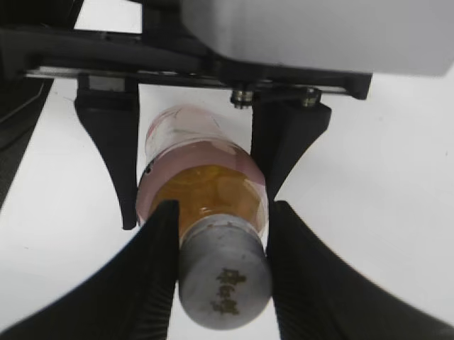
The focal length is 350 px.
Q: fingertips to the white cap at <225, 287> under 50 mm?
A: Yes.
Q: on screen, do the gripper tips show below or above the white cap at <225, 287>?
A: Above.
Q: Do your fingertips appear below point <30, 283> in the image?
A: No.
